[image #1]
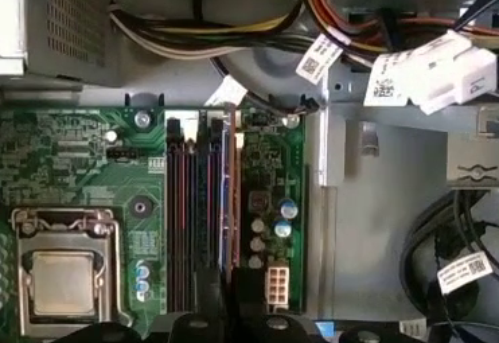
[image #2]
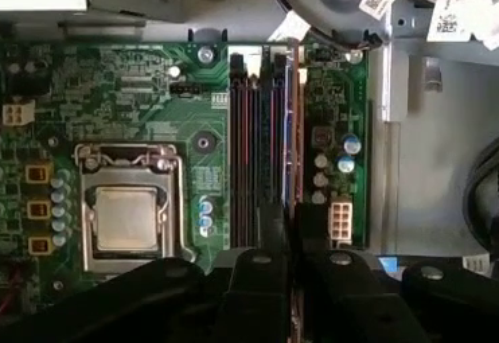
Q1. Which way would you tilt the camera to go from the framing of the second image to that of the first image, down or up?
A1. up

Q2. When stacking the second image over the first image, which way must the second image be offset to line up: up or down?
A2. down

